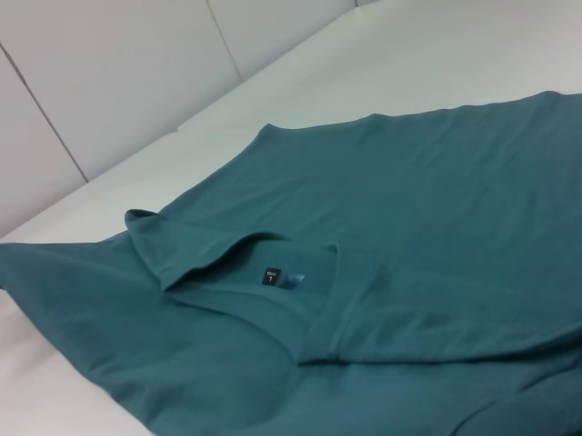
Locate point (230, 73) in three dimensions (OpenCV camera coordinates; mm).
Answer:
(-134, -300, 1127)

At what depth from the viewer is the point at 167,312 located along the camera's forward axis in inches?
17.52

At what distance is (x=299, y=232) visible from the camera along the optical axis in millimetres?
476

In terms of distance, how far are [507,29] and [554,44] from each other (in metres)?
0.129

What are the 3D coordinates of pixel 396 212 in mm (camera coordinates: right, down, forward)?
(81, -6, 442)

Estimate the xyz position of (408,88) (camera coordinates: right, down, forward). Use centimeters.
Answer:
(14.1, -16.5, 69.5)

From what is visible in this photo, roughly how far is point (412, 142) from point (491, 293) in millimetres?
252

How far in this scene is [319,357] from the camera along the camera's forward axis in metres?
0.336

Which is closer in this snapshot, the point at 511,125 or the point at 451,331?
the point at 451,331

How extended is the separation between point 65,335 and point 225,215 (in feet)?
0.630

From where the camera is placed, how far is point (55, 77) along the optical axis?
0.901m

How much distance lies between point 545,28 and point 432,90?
16.7cm

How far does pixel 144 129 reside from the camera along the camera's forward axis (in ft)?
3.333

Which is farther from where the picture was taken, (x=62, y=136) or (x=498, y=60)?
(x=62, y=136)

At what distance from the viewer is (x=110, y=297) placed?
46.5 centimetres

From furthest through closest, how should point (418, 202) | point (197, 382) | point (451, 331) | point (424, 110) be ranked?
1. point (424, 110)
2. point (418, 202)
3. point (197, 382)
4. point (451, 331)

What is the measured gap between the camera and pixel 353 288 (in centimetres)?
37.4

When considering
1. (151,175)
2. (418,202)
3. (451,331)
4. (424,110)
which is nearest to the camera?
(451,331)

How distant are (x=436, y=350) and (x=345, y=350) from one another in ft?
0.178

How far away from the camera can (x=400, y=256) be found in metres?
0.390

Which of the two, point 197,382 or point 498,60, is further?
point 498,60

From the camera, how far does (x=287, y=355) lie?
0.352 m

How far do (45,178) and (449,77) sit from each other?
25.66 inches
